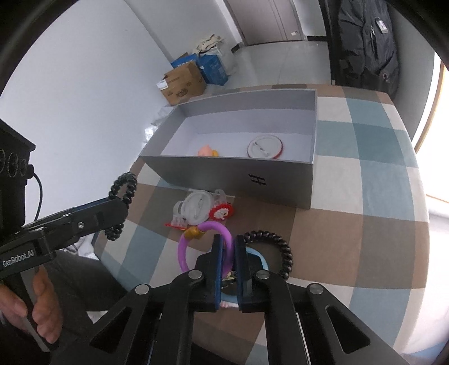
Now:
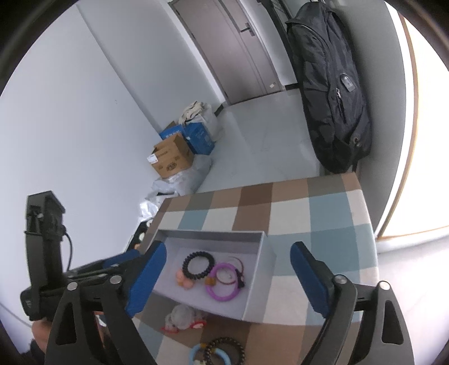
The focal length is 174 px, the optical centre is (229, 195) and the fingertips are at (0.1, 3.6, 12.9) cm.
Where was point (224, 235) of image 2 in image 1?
[268, 95]
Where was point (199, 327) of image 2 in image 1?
[222, 217]
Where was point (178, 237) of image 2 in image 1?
[201, 113]
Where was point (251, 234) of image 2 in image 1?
[303, 91]
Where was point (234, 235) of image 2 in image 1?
[280, 95]
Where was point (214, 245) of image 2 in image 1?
[248, 122]
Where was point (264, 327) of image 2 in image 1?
[314, 214]
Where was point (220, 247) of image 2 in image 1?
[256, 123]
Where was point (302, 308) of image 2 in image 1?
[356, 190]
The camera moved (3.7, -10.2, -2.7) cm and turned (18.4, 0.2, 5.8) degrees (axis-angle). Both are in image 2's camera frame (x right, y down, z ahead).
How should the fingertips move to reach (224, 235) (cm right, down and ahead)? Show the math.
Same point in image 1: (268, 95)
Lens distortion: too large to triangulate
Depth: about 21.2 cm
Right of the camera: about -0.5 cm
Down from the camera: about 5.0 cm
Offset = (right, down, depth) - fingertips = (-0.5, 5.0, 21.2) - (0.1, 3.6, 12.9) = (-0.6, 1.4, 8.3) cm
Would closing now pinch that exact spot? no
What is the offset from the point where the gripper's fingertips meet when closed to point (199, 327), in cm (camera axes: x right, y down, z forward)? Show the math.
Same point in image 1: (222, 217)
Lens distortion: too large to triangulate
Depth: about 17.8 cm
Right of the camera: about -3.9 cm
Down from the camera: about 17.5 cm
Offset = (right, down, depth) - fingertips = (-3.9, 17.5, 17.8) - (0.1, 3.6, 12.9) = (-4.0, 13.9, 4.9) cm
Would closing now pinch that exact spot? no
